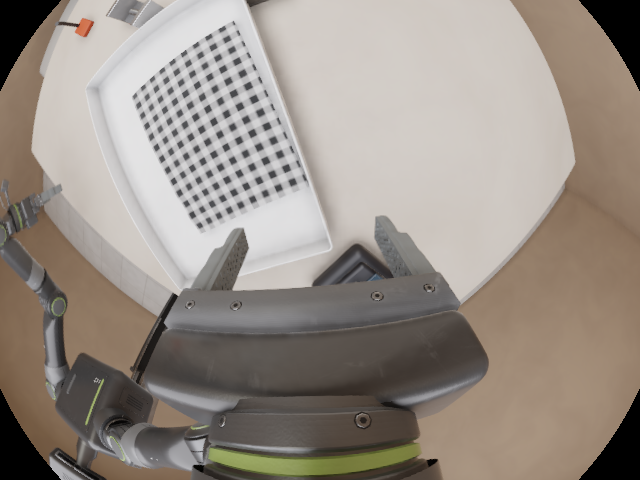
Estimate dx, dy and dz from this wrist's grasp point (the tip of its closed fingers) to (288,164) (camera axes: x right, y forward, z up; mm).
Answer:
(-48, 194, 128)

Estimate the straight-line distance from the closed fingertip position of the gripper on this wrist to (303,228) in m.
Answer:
0.266

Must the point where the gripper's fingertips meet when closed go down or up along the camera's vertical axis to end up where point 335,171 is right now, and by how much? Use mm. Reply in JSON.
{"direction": "up", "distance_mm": 120}

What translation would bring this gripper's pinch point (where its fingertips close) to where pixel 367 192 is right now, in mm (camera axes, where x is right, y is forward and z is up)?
(100, 235, 86)

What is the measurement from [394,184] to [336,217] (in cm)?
13.4

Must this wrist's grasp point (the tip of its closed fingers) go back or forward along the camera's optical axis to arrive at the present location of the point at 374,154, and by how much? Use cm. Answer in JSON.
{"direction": "forward", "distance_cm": 19.7}

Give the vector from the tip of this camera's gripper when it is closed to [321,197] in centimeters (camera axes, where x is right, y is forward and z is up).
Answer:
(1.1, 23.7, 7.5)

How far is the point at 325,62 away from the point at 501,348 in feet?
6.923

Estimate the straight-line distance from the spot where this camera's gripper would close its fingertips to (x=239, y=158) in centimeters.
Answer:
26.8

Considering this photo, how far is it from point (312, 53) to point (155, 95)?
0.310m

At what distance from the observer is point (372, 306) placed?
67 mm

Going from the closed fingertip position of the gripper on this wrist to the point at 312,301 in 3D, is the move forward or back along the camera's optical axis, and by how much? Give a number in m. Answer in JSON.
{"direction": "back", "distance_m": 0.093}

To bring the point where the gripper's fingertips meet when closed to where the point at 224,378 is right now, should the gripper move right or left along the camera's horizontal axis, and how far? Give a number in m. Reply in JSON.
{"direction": "left", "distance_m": 0.018}

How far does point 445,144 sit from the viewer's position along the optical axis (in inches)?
13.70

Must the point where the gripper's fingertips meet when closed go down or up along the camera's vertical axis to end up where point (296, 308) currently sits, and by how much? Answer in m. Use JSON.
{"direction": "down", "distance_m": 0.029}

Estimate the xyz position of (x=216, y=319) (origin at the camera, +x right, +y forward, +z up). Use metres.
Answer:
(-0.036, 0.064, -0.028)

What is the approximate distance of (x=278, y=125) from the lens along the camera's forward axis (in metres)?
0.319

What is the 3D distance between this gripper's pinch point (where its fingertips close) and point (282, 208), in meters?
0.255

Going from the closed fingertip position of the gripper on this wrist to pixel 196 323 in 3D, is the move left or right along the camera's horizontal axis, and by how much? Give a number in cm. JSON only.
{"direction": "left", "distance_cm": 3.6}

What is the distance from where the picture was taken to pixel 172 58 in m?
0.226
